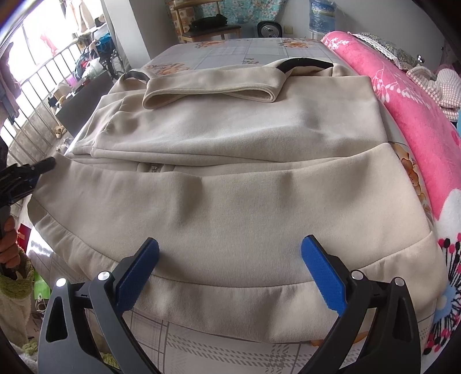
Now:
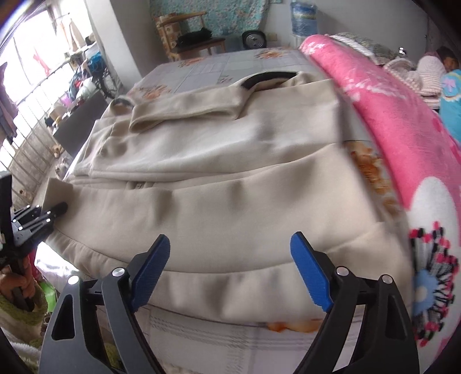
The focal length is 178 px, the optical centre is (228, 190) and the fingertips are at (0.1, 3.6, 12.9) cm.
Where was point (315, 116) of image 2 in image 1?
[359, 111]
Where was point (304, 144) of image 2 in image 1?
[356, 139]
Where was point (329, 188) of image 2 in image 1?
[384, 190]
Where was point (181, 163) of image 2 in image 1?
[213, 144]
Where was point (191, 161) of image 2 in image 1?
[225, 143]
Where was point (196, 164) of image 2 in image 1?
[233, 146]
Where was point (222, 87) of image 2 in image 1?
[254, 67]
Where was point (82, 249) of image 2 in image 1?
[80, 246]
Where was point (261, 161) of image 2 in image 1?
[313, 152]
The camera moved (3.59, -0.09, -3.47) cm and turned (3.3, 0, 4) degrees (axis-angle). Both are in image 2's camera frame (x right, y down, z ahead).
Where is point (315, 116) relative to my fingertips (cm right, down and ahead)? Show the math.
Match in image 1: (359, 111)
Lens distortion: too large to triangulate
Estimated depth ≈ 19.0 cm
Right of the camera ≈ 11.0 cm
Down from the camera ≈ -9.3 cm
From the fingertips = (right, down, depth) − fingertips = (11.0, -9.3, 19.0) − (0.1, 3.6, 12.9) = (10.9, -12.9, 6.1) cm
Would closing now pinch that exact spot? no
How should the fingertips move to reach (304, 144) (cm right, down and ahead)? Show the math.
Match in image 1: (356, 139)
Lens distortion: too large to triangulate
Estimated depth ≈ 16.4 cm
Right of the camera ≈ 7.7 cm
Down from the camera ≈ -4.6 cm
From the fingertips = (right, down, depth) − fingertips = (7.7, -4.6, 16.4) − (0.1, 3.6, 12.9) = (7.6, -8.2, 3.5) cm
Would closing now pinch that exact spot? no
